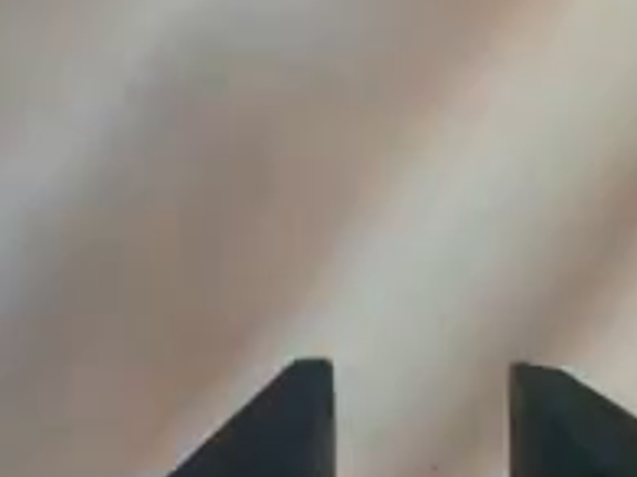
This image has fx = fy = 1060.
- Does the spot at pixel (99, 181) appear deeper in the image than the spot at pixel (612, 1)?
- no
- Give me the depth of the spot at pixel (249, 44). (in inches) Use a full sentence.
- The spot at pixel (249, 44) sits 6.1 in from the camera.
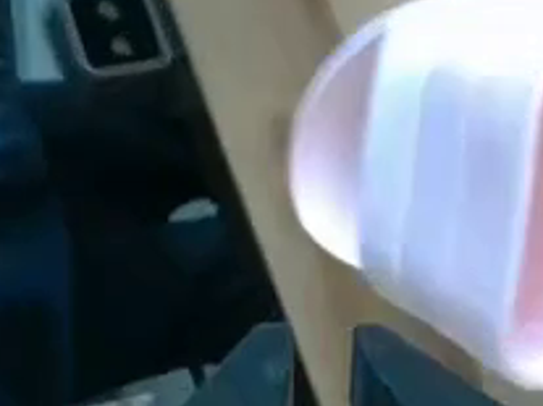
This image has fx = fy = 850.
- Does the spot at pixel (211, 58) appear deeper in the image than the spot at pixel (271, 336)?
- yes
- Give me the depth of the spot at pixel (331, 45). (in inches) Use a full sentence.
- The spot at pixel (331, 45) sits 12.5 in from the camera.
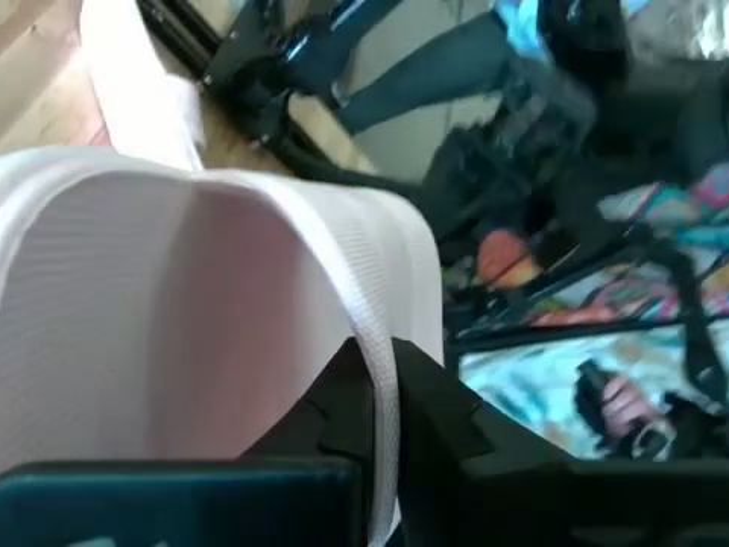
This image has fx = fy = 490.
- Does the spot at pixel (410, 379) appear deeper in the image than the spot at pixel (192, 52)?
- no
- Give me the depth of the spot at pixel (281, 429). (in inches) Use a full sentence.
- The spot at pixel (281, 429) sits 2.5 in from the camera.
